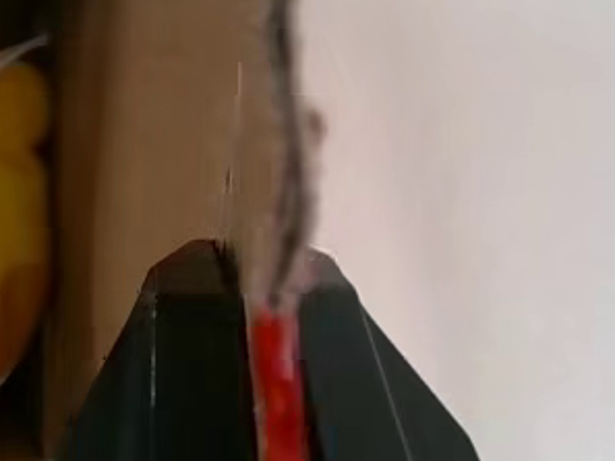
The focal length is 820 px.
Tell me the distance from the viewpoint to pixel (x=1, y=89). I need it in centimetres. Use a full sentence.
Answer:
The range from the camera to pixel (x=1, y=89) is 15.9 centimeters.
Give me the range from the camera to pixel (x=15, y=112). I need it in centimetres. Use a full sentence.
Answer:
The camera's distance to pixel (x=15, y=112) comes out to 16.2 centimeters.
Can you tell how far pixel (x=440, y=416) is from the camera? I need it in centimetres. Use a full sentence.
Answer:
The range from the camera to pixel (x=440, y=416) is 7.0 centimeters.
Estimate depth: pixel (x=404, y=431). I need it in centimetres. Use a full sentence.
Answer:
Pixel (x=404, y=431) has a depth from the camera of 6.8 centimeters.
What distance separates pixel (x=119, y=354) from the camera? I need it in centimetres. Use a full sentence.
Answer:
Judging by eye, pixel (x=119, y=354) is 6.9 centimeters from the camera.
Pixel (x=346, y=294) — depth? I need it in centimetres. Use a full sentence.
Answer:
The distance between the lens and pixel (x=346, y=294) is 7.8 centimeters.
